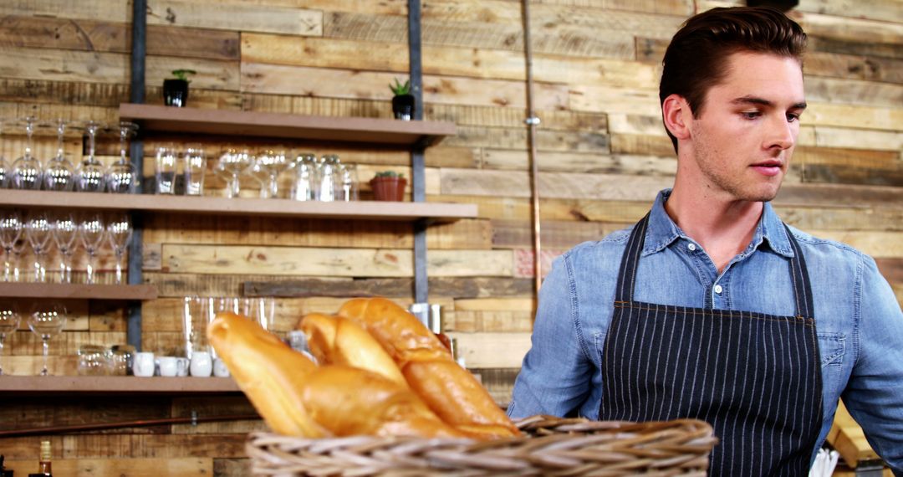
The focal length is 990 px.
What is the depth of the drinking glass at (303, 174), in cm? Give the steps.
Edges: (305, 153), (302, 201)
Real size ≈ 15.4 cm
Apparent size = √((305 − 302)² + (201 − 153)²) = 48 px
Depth = focal length × real size ÷ apparent size = 990 × 15.4 ÷ 48 = 317.6 cm
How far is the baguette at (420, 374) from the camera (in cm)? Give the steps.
Edges: (362, 297), (499, 437)
Real size ≈ 18.2 cm
Apparent size = √((499 − 362)² + (437 − 297)²) = 196 px
Depth = focal length × real size ÷ apparent size = 990 × 18.2 ÷ 196 = 91.9 cm
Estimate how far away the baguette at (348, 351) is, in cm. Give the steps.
Edges: (301, 320), (408, 386)
Real size ≈ 10.8 cm
Apparent size = √((408 − 301)² + (386 − 320)²) = 126 px
Depth = focal length × real size ÷ apparent size = 990 × 10.8 ÷ 126 = 84.9 cm
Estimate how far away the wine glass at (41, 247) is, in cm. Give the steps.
Edges: (38, 213), (42, 281)
Real size ≈ 20.7 cm
Apparent size = √((42 − 38)² + (281 − 213)²) = 68 px
Depth = focal length × real size ÷ apparent size = 990 × 20.7 ÷ 68 = 301.4 cm
